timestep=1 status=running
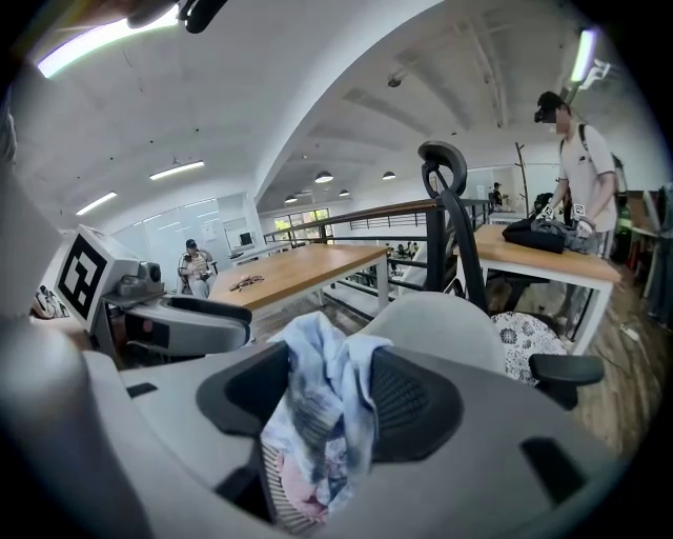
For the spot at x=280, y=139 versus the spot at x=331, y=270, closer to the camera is the spot at x=331, y=270.
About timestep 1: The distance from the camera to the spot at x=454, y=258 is 1.18 meters.
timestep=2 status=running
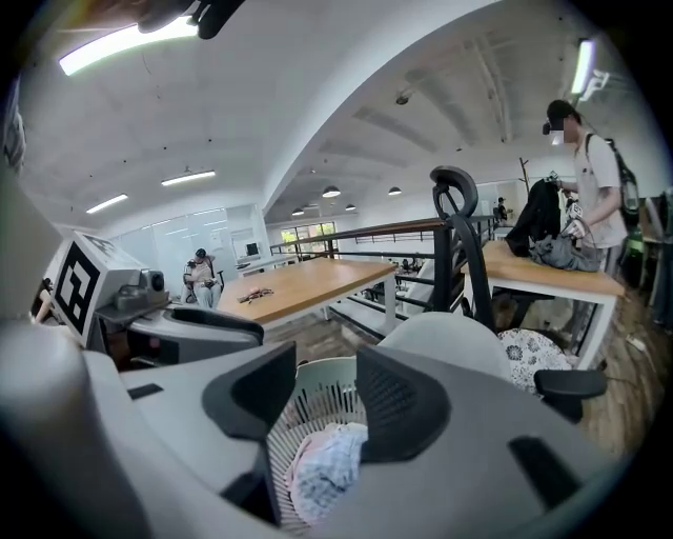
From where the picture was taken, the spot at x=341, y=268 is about 1.04 meters away.
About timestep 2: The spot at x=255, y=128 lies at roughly 2.44 meters from the camera.
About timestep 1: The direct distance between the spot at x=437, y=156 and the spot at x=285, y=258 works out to 1.09 meters.
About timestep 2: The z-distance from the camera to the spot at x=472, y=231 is 0.24 meters.
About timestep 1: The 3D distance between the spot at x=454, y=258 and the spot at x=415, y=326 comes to 1.29 meters.
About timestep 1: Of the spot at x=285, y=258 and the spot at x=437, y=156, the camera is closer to the spot at x=437, y=156.
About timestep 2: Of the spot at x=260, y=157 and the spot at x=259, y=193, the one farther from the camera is the spot at x=259, y=193.
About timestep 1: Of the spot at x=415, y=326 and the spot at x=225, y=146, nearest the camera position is the spot at x=415, y=326.
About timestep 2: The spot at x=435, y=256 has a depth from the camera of 0.86 meters.
